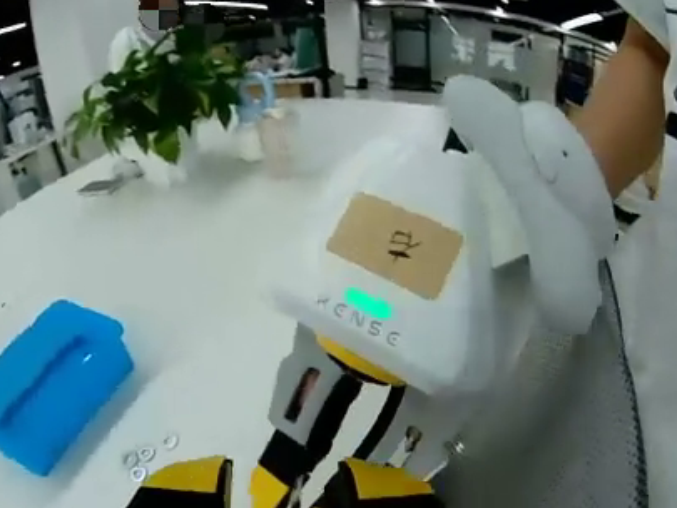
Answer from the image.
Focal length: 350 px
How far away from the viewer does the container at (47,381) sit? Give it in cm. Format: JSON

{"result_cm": 25.7}

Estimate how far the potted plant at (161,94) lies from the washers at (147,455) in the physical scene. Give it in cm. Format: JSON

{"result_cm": 59.1}

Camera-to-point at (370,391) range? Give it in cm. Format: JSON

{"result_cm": 28.5}

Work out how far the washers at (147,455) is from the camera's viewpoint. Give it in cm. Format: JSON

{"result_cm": 21.7}

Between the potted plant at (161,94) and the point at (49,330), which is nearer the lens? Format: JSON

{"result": "point at (49,330)"}

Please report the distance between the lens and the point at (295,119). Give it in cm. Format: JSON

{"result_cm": 64.5}

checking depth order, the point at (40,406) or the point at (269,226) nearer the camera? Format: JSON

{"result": "point at (40,406)"}

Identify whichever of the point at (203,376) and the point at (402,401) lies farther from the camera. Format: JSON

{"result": "point at (203,376)"}

